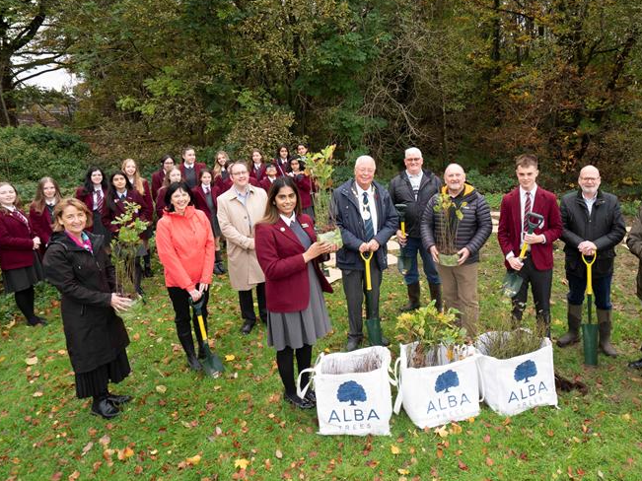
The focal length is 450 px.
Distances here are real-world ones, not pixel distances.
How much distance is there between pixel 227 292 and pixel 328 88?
31.8ft

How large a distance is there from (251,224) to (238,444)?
2395 millimetres

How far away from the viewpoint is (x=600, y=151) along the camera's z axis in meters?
14.1

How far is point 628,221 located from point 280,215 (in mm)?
9535

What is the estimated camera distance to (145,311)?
6.56 m

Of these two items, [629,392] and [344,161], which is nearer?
[629,392]

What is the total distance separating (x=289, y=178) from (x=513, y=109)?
13.8 metres

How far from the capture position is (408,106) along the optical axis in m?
15.5

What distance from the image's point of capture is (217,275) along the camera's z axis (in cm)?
775

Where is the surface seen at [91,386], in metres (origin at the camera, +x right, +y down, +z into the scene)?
(-2.07, 1.32, 4.07)

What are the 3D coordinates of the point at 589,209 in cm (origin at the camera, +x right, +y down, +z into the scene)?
(269, -31, 456)

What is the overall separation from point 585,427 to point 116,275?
4.31m

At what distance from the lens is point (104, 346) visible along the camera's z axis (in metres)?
3.94

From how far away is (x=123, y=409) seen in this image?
438 centimetres

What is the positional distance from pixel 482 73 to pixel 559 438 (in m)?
16.1

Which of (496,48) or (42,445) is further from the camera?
(496,48)

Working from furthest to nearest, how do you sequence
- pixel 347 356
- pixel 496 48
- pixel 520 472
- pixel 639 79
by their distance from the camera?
pixel 496 48 → pixel 639 79 → pixel 347 356 → pixel 520 472

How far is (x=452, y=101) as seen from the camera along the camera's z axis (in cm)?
1570

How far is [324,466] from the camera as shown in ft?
11.7

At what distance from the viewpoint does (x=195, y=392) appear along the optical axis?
4.60m

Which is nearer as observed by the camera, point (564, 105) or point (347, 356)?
point (347, 356)

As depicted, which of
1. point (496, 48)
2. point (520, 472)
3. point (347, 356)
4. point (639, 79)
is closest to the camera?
point (520, 472)

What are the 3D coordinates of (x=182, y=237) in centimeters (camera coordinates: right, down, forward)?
(-136, -3, 443)
